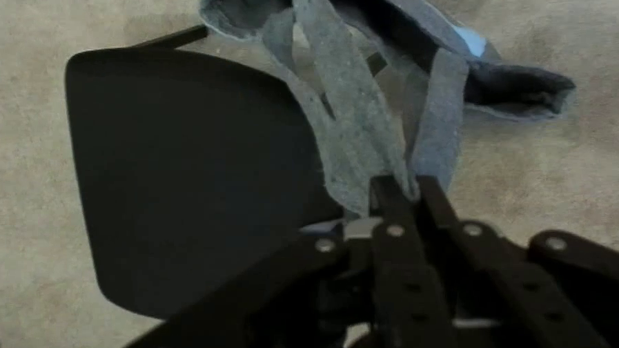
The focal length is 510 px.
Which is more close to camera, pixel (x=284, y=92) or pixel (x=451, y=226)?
That's pixel (x=451, y=226).

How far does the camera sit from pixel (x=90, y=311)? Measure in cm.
About 160.6 cm.

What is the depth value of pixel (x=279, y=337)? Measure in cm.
Roughly 11.0 cm from the viewpoint.

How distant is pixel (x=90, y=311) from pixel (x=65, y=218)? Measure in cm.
Close to 32.3 cm.

